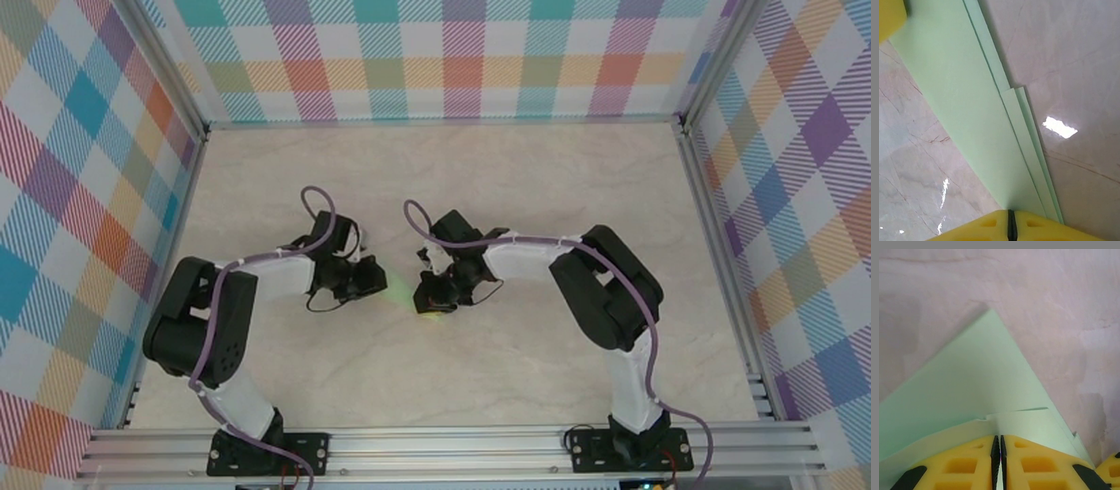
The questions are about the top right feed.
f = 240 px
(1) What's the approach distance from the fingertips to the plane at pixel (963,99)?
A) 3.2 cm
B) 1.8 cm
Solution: B) 1.8 cm
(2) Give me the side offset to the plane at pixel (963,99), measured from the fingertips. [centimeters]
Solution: 1.9 cm left
